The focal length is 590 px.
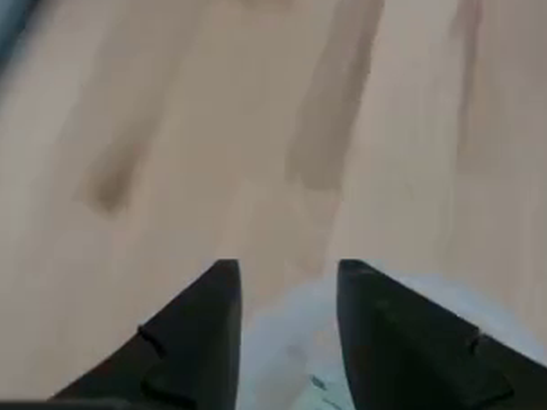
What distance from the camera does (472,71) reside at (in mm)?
273

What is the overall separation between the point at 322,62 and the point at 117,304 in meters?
0.147

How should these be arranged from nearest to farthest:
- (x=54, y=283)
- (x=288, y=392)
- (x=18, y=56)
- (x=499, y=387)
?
(x=499, y=387) < (x=288, y=392) < (x=54, y=283) < (x=18, y=56)

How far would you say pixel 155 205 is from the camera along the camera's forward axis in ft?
0.828

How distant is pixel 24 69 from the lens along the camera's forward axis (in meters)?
0.290

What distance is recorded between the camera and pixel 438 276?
0.233m

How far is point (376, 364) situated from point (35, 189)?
0.215 metres

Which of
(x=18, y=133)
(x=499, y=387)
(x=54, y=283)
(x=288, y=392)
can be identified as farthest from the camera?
(x=18, y=133)

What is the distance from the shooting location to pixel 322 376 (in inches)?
8.59

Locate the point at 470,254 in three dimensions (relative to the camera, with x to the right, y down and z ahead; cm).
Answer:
(7.7, 1.9, 23.6)

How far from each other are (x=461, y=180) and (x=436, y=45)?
72 mm

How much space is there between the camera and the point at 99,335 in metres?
0.230

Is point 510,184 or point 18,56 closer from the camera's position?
point 510,184

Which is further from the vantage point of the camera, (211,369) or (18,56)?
(18,56)

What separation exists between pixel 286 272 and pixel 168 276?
1.92 inches

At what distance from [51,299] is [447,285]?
0.159 m

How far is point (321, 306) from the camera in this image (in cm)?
23.0

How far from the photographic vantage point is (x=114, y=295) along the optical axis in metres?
0.236

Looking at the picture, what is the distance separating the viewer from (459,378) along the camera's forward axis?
0.215ft

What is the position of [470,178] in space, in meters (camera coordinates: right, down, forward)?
(0.082, -0.011, 0.250)

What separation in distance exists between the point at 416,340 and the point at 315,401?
0.147 metres

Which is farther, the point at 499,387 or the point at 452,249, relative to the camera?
the point at 452,249

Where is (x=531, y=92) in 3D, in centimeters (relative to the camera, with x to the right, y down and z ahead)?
(11.4, -5.0, 26.6)
